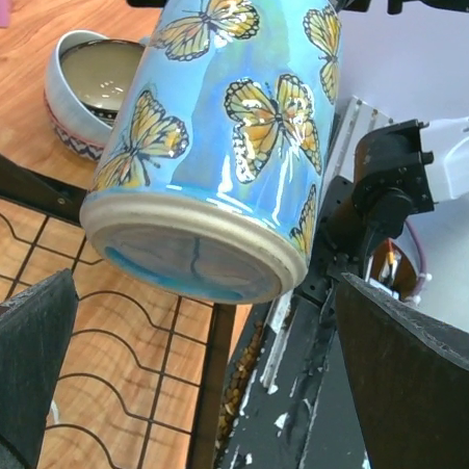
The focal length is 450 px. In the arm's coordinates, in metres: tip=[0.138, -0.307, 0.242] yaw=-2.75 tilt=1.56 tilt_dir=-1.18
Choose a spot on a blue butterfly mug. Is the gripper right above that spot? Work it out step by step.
Blue butterfly mug: pixel (200, 210)
Spot straight below the gripper: (205, 282)
Offset right in the picture ~ -0.010 m
Offset up in the picture ~ 0.006 m
Picture right, in the arm's axes = (cos(yaw), sin(yaw)) = (cos(-2.75), sin(-2.75)) = (-0.924, -0.382)
Picture up, in the arm's axes = (-sin(yaw), cos(yaw)) = (0.382, -0.924)
Move = offset right * picture right + offset up * picture up = -0.010 * (-0.924, -0.382) + 0.006 * (0.382, -0.924) = (0.012, -0.002) m
Target = tip + move = (0.138, -0.307) + (0.012, -0.002) = (0.150, -0.309) m
Length of the move = sqrt(0.012**2 + (-0.002)**2) = 0.012 m
Lined up (within 0.02 m)? 0.012 < 0.02, so yes
